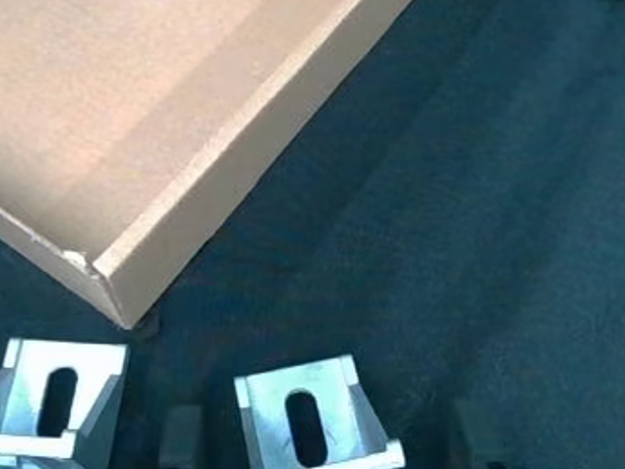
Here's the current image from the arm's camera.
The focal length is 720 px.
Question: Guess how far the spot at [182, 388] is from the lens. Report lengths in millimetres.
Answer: 214 millimetres

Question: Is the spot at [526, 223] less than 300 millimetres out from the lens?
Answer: yes

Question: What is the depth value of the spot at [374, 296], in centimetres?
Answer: 23.2 centimetres

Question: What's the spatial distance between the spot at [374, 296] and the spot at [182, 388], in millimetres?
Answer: 67 millimetres

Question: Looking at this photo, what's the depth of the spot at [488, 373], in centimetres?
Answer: 22.3 centimetres

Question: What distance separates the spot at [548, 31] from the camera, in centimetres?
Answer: 29.1 centimetres

